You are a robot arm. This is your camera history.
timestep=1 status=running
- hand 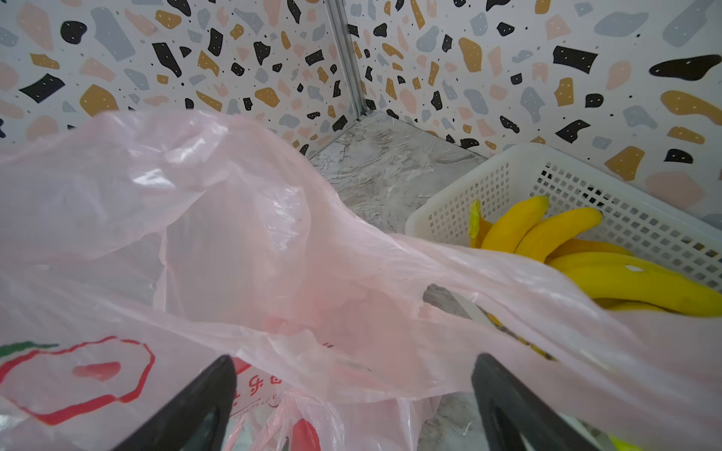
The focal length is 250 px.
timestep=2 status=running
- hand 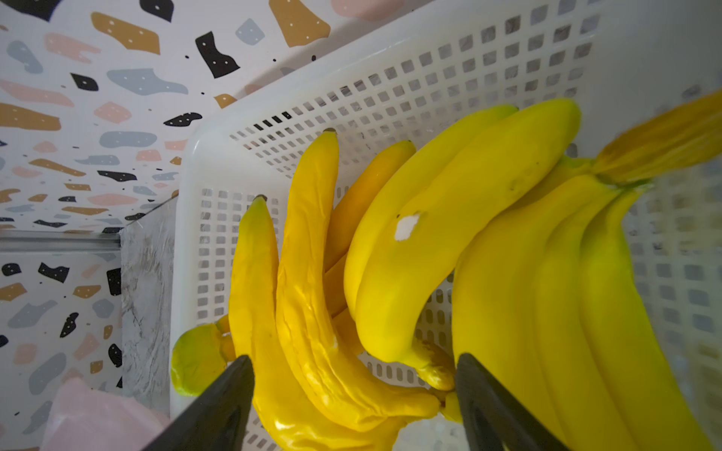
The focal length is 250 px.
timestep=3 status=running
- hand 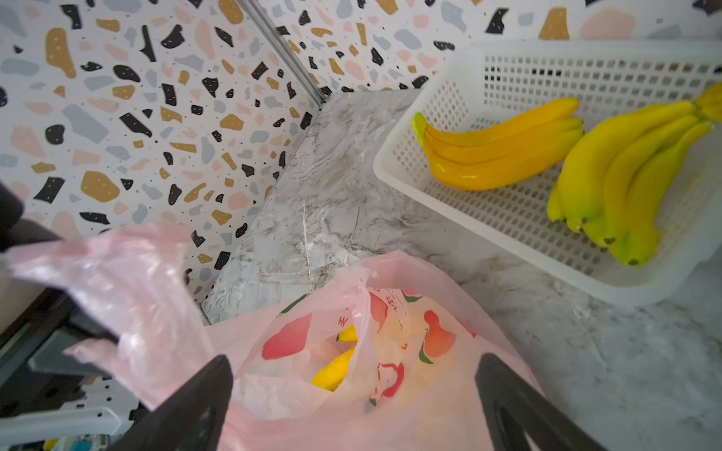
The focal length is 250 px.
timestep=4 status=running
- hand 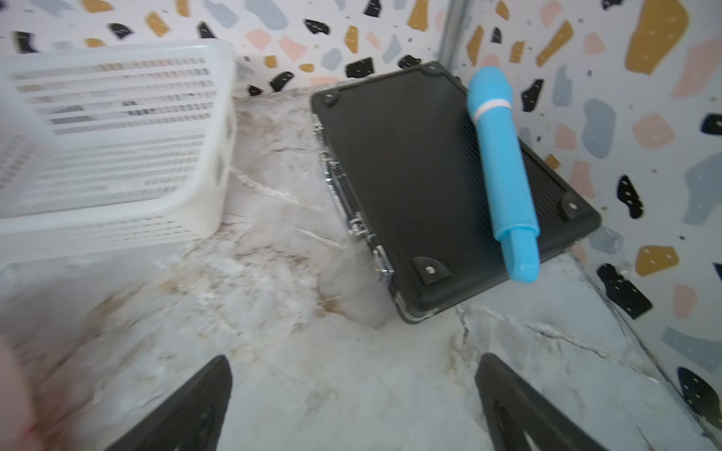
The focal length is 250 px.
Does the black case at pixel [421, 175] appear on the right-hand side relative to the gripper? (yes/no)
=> yes
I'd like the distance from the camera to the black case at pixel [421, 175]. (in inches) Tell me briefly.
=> 10.3 inches from the camera.
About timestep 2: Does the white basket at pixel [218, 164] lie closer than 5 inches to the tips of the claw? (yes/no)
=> no
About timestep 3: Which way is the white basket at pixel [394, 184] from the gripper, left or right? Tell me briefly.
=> From what I can see, right.
